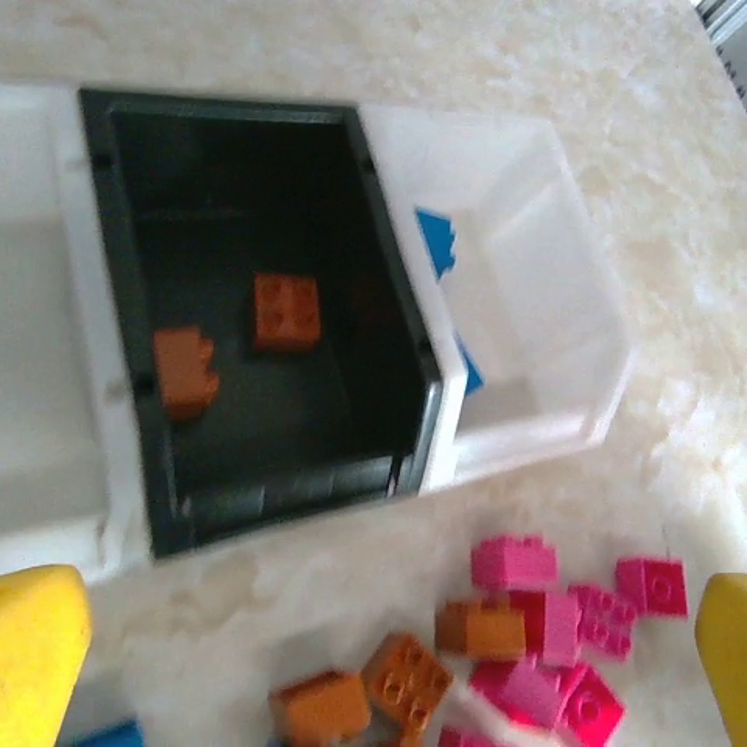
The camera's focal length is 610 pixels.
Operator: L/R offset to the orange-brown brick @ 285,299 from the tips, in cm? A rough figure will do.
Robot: 5 centimeters to the left.
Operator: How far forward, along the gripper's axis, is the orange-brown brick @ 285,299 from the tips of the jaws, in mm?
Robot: About 220 millimeters.
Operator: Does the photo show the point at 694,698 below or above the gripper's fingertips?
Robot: Below.
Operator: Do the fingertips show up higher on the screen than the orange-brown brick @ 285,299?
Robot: No.
